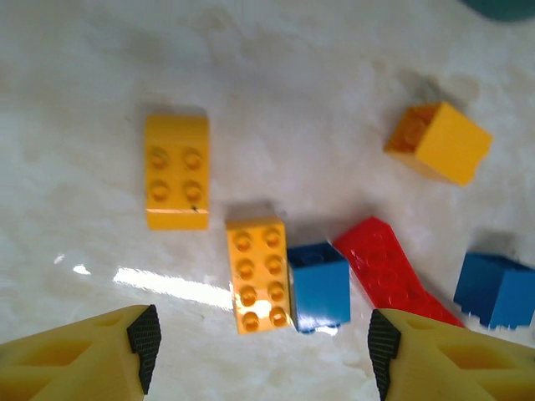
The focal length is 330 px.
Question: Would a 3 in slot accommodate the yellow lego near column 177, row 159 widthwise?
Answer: yes

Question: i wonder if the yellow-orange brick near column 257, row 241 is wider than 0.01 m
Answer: yes

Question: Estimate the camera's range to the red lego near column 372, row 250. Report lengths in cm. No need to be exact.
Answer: approx. 19 cm

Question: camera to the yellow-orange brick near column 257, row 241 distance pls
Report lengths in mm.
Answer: approx. 178 mm

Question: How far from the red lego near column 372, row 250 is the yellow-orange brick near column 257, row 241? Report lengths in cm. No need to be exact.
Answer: approx. 7 cm

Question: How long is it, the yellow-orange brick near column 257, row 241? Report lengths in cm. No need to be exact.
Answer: approx. 6 cm

